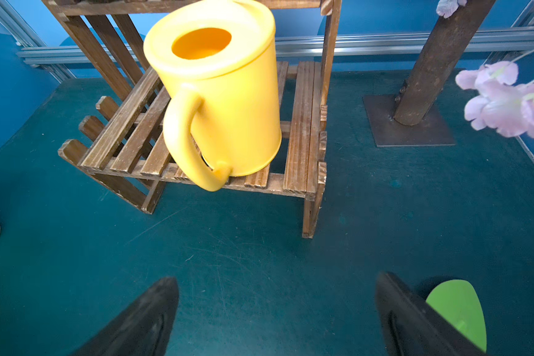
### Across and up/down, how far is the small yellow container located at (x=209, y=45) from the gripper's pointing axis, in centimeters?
Move 5.0 cm to the left and 10.0 cm up.

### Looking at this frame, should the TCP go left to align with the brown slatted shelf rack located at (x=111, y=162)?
yes

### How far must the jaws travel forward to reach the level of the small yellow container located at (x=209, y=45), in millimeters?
The small yellow container located at (x=209, y=45): 122 mm.

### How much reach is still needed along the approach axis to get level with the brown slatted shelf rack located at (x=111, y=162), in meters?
0.178 m along the approach axis.

